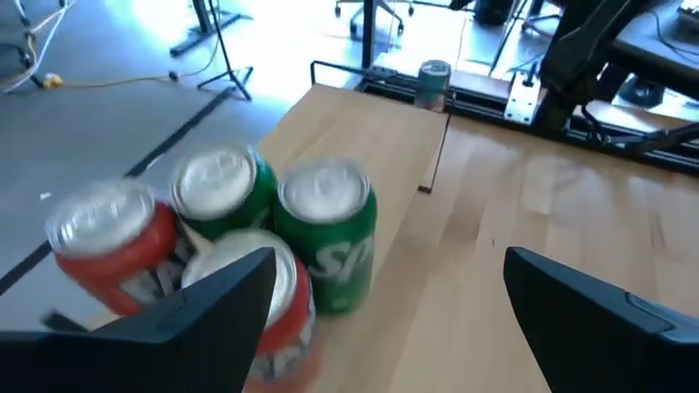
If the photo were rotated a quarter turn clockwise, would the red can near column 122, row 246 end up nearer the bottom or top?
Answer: Top.
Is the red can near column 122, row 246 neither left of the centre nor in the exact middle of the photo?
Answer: No.
